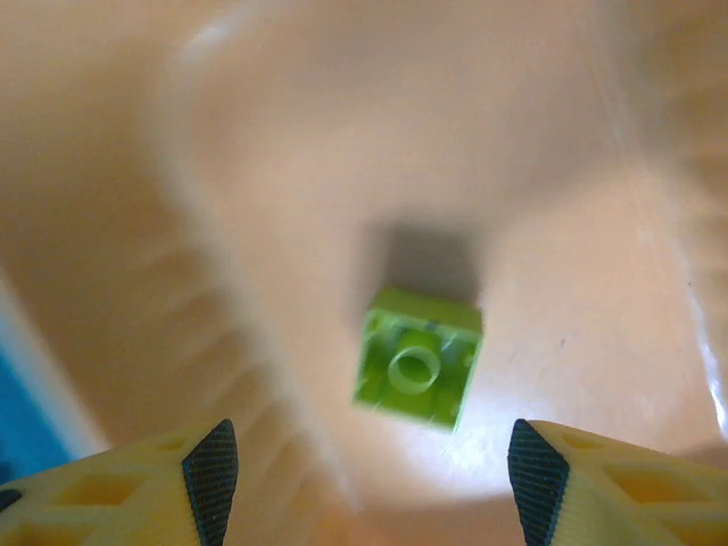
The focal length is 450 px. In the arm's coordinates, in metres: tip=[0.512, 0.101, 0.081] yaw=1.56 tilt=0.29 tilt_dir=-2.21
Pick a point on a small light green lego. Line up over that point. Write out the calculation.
Small light green lego: at (416, 358)
Going straight down, the gripper lands at: (402, 362)
Offset right in the picture ≈ 0.004 m
Offset up in the picture ≈ 0.001 m
Picture right, in the arm's axes = (cos(yaw), sin(yaw)) = (cos(1.56), sin(1.56)) = (0.011, 1.000)
Picture up, in the arm's axes = (-sin(yaw), cos(yaw)) = (-1.000, 0.011)
Move = offset right * picture right + offset up * picture up = 0.004 * (0.011, 1.000) + 0.001 * (-1.000, 0.011) = (-0.001, 0.004) m
Goal = tip + move = (0.512, 0.101) + (-0.001, 0.004) = (0.511, 0.105) m
Distance to move = sqrt((-0.001)^2 + 0.004^2) = 0.004 m
Lined up to begin with (within 0.02 m)? 0.004 < 0.02, so yes
